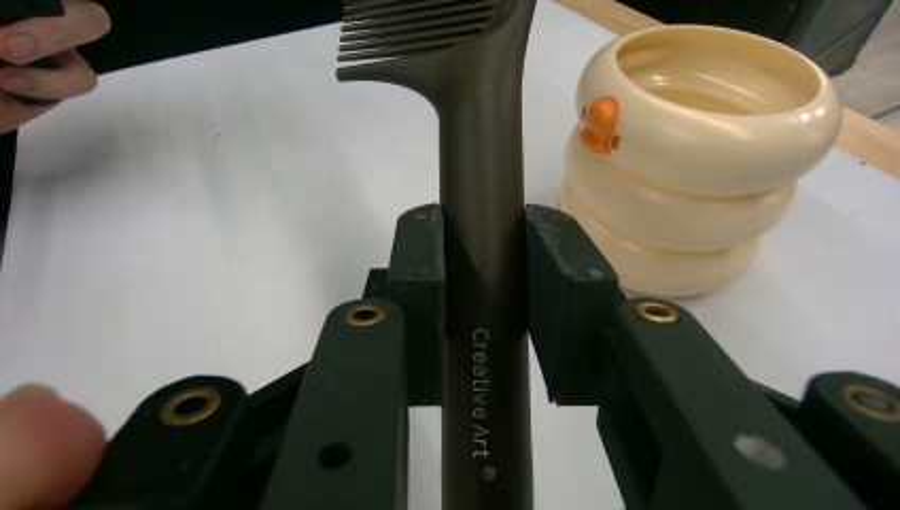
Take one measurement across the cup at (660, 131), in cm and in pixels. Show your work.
True size ≈ 10.4 cm
Endpoints: (582, 74), (779, 218)
Size in the image = sqrt((779 - 582)^2 + (218 - 74)^2) = 244 px
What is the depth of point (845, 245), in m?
0.257
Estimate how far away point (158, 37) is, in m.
0.447
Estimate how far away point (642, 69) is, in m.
0.226
